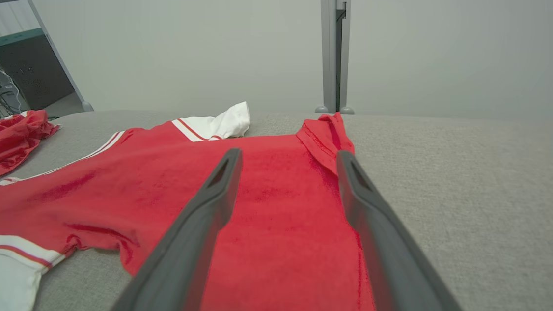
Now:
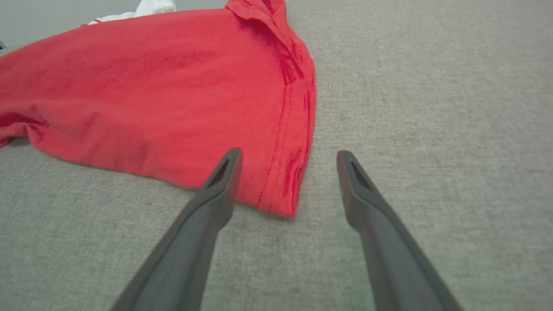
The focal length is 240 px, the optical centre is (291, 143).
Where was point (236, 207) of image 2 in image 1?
out of view
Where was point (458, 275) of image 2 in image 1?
out of view
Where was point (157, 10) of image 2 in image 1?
[237, 126]
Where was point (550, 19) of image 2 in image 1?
out of view
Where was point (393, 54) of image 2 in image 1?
[459, 223]
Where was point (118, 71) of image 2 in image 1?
hidden
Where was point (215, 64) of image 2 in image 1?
[290, 205]
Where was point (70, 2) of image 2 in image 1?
[150, 75]
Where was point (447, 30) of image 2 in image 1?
[509, 199]
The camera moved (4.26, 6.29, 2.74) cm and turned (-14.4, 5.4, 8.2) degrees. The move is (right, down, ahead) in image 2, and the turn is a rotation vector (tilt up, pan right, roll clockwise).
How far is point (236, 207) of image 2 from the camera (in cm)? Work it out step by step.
In image 1: out of view, so can't triangulate
Depth by eye ≈ 11.7 cm
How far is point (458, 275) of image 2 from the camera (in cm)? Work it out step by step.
In image 1: out of view, so can't triangulate
Depth by eye ≈ 8.9 cm
